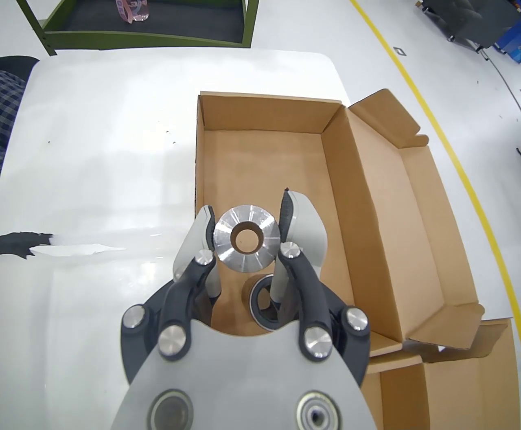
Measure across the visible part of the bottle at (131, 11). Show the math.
True span ≈ 10.0 cm
Endpoints: (118, 11), (148, 11)
Span in pixels = 148 - 118 = 30 px
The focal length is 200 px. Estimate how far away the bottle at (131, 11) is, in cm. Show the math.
Distance from the camera = focal length × true span / span in pixels = 200 × 10.0 / 30 = 66.7 cm
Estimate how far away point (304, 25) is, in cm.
150.8
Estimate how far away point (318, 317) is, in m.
0.06
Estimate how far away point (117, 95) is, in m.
0.31
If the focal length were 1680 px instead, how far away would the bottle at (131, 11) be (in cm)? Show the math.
Distance from the camera = focal length × true span / span in pixels = 1680 × 10.0 / 30 = 560.0 cm
